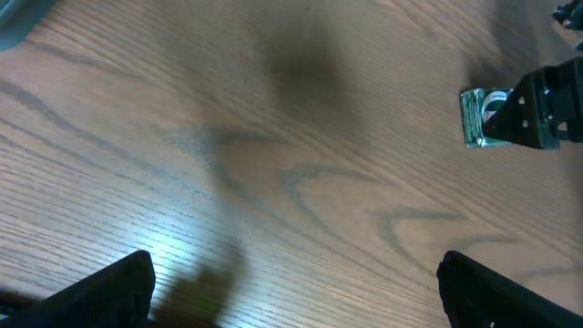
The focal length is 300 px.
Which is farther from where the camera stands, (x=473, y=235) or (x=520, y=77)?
(x=520, y=77)

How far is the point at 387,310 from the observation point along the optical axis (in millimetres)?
303

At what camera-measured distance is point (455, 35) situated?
34.4 centimetres

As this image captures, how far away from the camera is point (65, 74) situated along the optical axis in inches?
9.75

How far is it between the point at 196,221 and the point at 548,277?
41.4 cm

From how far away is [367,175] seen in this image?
1.007 feet

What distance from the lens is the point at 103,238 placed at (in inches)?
9.73

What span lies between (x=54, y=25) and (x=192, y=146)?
0.15 metres

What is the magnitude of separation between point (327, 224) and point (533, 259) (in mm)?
265

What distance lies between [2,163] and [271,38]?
0.821 feet

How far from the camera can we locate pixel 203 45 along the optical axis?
0.28 meters

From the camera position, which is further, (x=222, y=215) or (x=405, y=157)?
(x=405, y=157)

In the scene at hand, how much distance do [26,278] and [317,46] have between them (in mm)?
324

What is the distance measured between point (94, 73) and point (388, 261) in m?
0.33

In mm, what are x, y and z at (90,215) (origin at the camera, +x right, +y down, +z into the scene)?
(-170, 43, 246)

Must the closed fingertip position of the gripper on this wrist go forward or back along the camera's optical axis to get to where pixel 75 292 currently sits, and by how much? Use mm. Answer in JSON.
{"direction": "back", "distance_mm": 27}

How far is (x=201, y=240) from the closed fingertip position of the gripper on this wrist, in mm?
192

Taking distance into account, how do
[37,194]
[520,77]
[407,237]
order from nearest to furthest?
[37,194] < [407,237] < [520,77]

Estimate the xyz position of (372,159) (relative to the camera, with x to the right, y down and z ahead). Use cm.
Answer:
(8.2, -0.5, 30.9)

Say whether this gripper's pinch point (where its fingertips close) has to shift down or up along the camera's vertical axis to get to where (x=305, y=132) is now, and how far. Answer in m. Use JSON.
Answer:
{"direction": "up", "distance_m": 0.065}

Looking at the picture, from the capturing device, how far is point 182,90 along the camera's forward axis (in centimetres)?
26.9

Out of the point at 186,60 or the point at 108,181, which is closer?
the point at 108,181

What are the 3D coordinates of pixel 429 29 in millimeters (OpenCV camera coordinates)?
(156, -154, 336)

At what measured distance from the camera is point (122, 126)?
256mm

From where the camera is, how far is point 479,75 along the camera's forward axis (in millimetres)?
349

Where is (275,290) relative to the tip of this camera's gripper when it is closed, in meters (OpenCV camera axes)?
(-0.016, 0.085, 0.183)

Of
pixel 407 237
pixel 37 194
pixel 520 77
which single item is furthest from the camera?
pixel 520 77
